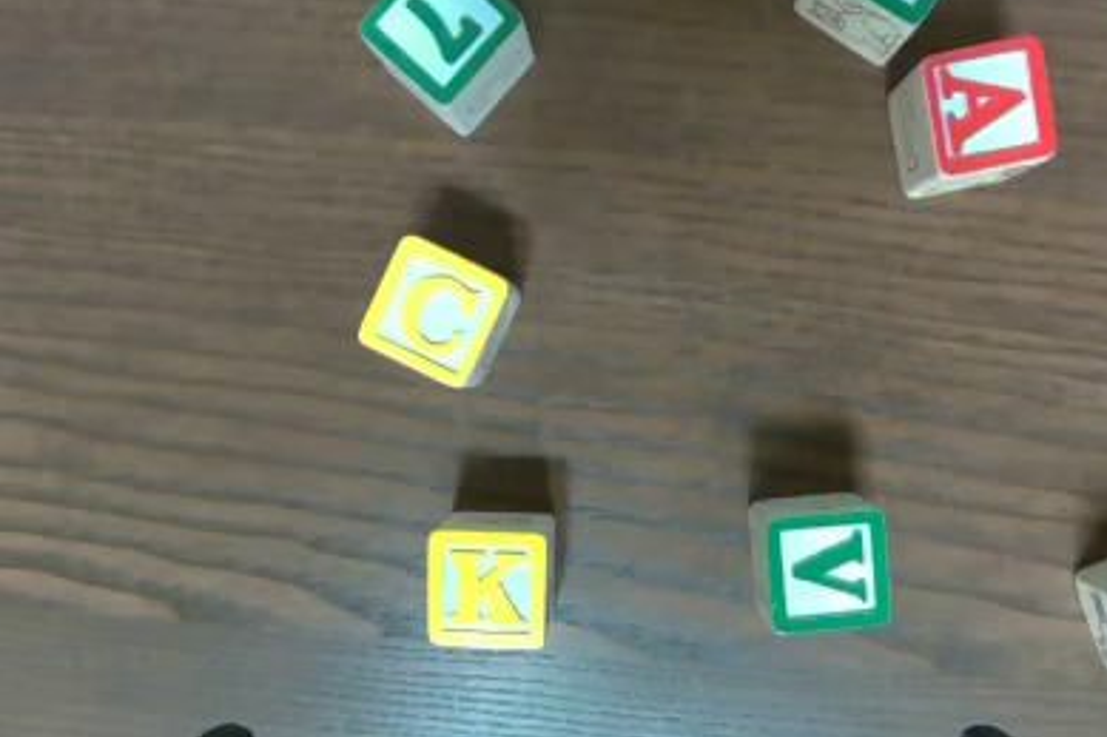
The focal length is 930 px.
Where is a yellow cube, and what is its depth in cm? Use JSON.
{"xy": [439, 314], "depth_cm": 22.9}
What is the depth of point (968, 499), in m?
0.260
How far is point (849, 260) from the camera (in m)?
0.255
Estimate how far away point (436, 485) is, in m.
0.264
